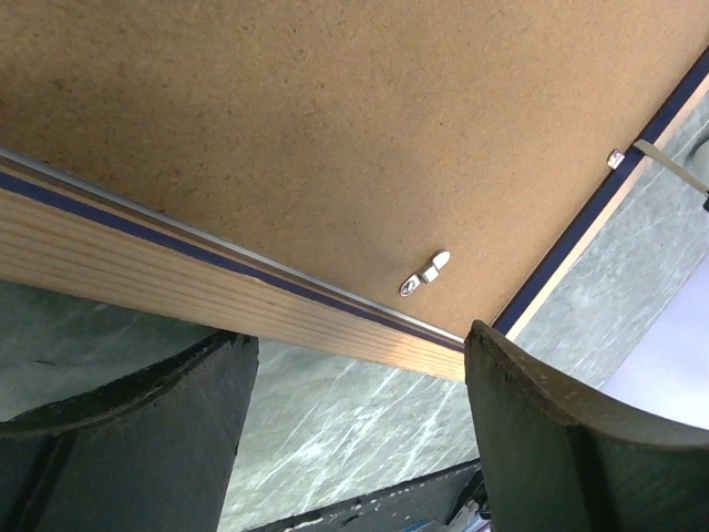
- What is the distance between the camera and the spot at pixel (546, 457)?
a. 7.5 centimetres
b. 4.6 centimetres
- a
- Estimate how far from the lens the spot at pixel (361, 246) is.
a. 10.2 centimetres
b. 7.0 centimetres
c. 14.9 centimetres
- c
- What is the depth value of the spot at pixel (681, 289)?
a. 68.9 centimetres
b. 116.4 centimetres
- a
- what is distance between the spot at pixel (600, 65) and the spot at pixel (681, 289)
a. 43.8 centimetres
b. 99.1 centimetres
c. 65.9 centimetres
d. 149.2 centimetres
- c
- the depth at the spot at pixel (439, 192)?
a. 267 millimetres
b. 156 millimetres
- b
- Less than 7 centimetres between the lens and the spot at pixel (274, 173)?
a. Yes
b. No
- b
